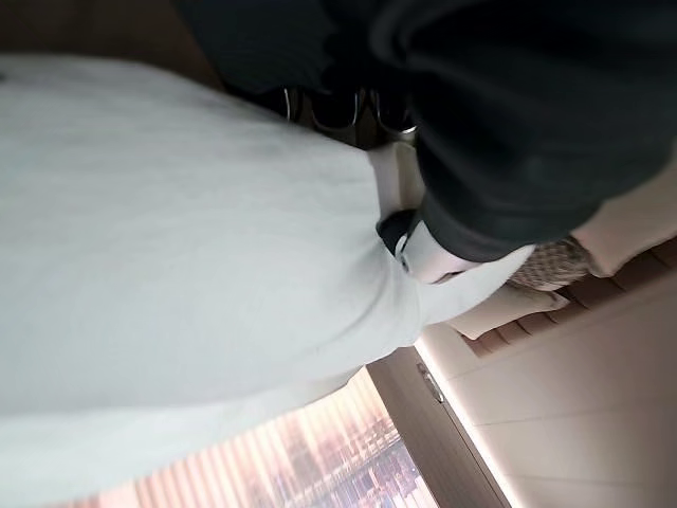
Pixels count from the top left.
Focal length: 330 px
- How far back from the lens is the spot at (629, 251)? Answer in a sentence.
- By my estimate, the spot at (629, 251) is 902 millimeters from the camera.
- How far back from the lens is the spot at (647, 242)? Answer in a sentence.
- By my estimate, the spot at (647, 242) is 875 millimeters from the camera.
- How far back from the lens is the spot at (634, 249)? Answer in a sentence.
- By my estimate, the spot at (634, 249) is 897 millimeters from the camera.
